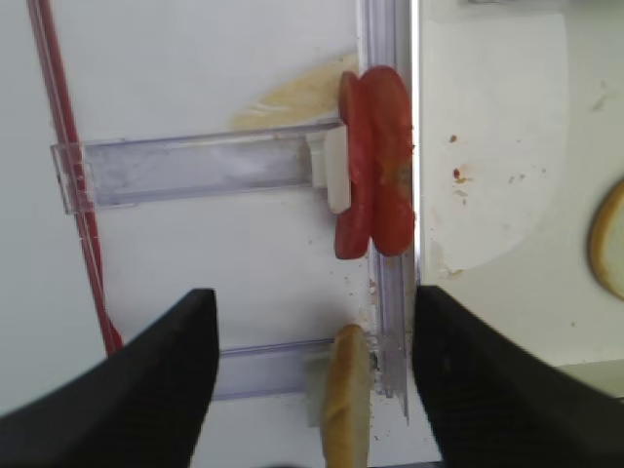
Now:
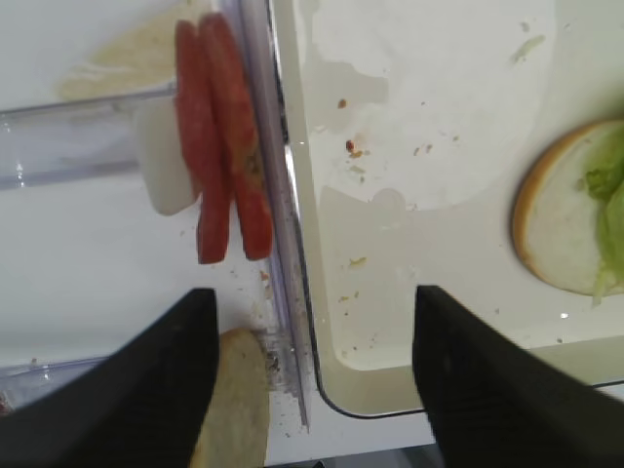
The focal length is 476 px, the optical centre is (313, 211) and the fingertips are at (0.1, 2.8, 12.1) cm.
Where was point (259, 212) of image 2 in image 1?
[407, 212]
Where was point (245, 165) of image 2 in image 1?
[398, 176]
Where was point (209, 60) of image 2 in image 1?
[373, 98]
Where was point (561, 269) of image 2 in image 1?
out of view
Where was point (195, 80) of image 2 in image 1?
[363, 112]
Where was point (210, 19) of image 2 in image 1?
[383, 69]
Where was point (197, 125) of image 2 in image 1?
[362, 145]
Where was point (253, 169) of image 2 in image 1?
[405, 180]
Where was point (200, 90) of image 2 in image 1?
[366, 119]
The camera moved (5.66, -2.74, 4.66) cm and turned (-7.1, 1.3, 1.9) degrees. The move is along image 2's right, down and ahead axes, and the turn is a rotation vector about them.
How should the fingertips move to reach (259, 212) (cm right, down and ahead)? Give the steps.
In image 1: (407, 212)
Lens distortion: small
With the camera's turn undone = (407, 212) rotated by (7.1, -1.3, -1.9) degrees = (396, 150)
Disparity in x = 396 - 259 = 137 px
Pixels from centre = 396 - 313 = 83 px
Depth = (focal length * move right - pixels from centre * move ahead) / disparity = (476 * 5.66 - 83 * 4.66) / 137 = (2694.16 - 386.78) / 137 = 2307.38 / 137 = 16.8 cm
Right of the camera = (x - centre x) * depth / focal length = (259 - 313) * 16.8 / 476 = -1.9 cm
Down from the camera = (y - centre y) * depth / focal length = (212 - 211) * 16.8 / 476 = 0.0 cm
From the fingertips = (right, down, depth) - fingertips = (-1.9, 0.0, 16.8) - (0.1, 2.8, 12.1) = (-2.0, -2.8, 4.7) cm
Between the fingers? no
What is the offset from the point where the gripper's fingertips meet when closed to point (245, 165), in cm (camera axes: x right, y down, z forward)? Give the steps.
In image 1: (398, 176)
Lens distortion: small
With the camera's turn undone = (398, 176) rotated by (7.1, -1.3, -1.9) degrees = (386, 113)
Disparity in x = 386 - 245 = 141 px
Pixels from centre = 386 - 313 = 73 px
Depth = (focal length * move right - pixels from centre * move ahead) / disparity = (476 * 5.66 - 73 * 4.66) / 141 = (2694.16 - 340.18) / 141 = 2353.98 / 141 = 16.7 cm
Right of the camera = (x - centre x) * depth / focal length = (245 - 313) * 16.7 / 476 = -2.4 cm
Down from the camera = (y - centre y) * depth / focal length = (165 - 211) * 16.7 / 476 = -1.6 cm
From the fingertips = (right, down, depth) - fingertips = (-2.4, -1.6, 16.7) - (0.1, 2.8, 12.1) = (-2.5, -4.4, 4.6) cm
Between the fingers? no
